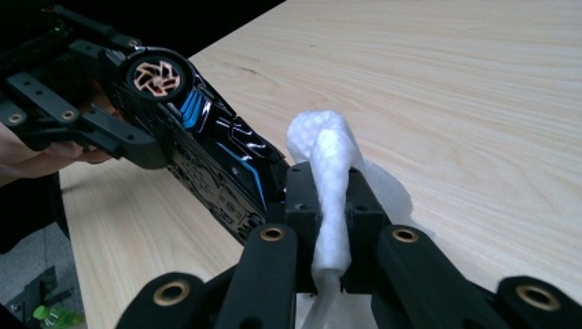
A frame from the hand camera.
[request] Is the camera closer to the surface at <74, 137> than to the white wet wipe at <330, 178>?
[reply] No.
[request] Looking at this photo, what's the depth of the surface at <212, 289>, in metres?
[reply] 0.060 m.
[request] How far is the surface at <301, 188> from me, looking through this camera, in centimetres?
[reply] 8.7 cm.
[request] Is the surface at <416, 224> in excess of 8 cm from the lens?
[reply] Yes.
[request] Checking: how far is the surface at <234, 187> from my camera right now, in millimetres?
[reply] 108 mm.
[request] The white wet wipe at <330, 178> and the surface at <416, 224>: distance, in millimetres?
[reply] 107 mm.
